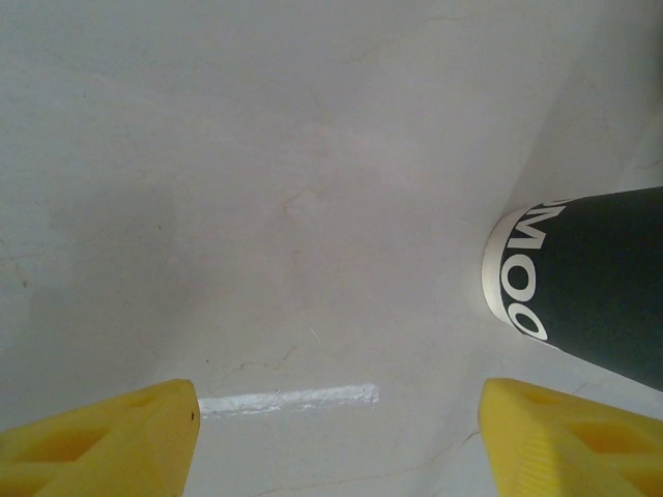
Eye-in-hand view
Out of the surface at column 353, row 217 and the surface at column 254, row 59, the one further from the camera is the surface at column 353, row 217.
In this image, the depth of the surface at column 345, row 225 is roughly 156 mm.
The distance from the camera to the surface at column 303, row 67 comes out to 144 mm.
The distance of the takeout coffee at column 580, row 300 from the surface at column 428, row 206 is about 67 mm.
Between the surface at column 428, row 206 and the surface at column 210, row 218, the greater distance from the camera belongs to the surface at column 428, row 206.
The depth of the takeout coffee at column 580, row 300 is 140 mm.
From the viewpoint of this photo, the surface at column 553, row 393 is 81 mm away.
